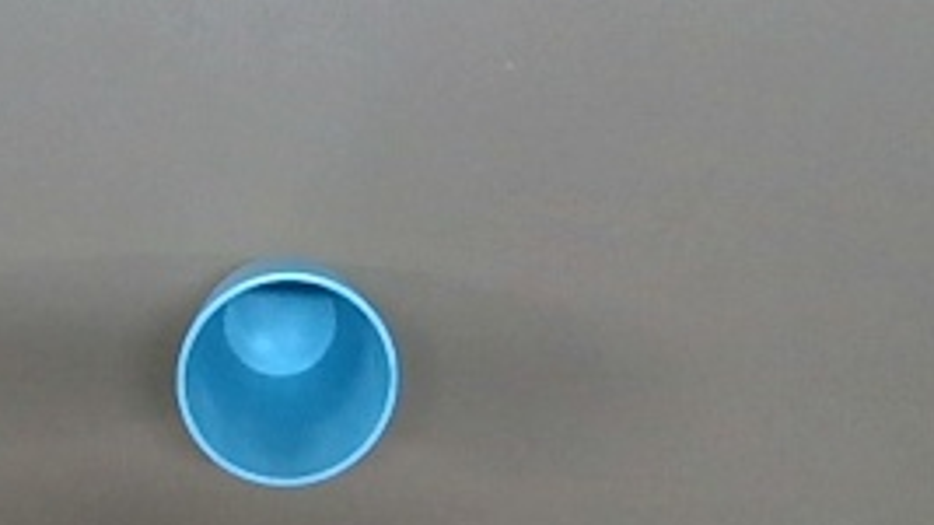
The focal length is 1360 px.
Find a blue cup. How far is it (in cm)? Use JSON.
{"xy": [288, 365], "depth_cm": 58.0}
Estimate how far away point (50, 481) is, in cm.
59.4
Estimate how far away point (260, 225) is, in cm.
57.5
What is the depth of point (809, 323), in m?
0.60
